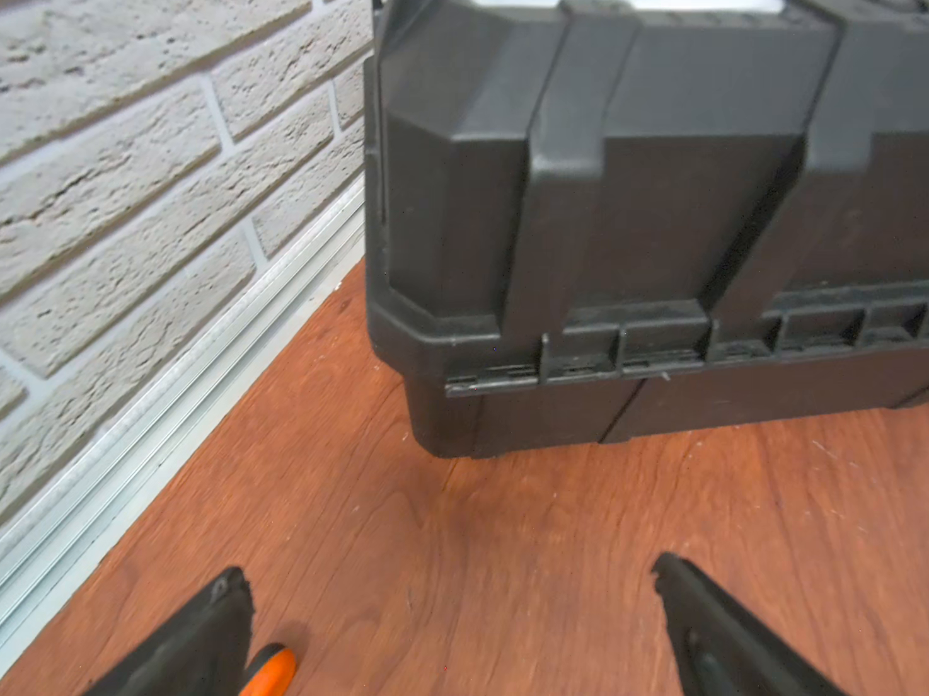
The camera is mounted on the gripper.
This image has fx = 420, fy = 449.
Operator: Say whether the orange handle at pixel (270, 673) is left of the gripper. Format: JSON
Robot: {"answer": true}
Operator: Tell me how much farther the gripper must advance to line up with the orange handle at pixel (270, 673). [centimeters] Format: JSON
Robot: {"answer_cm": 2.7}
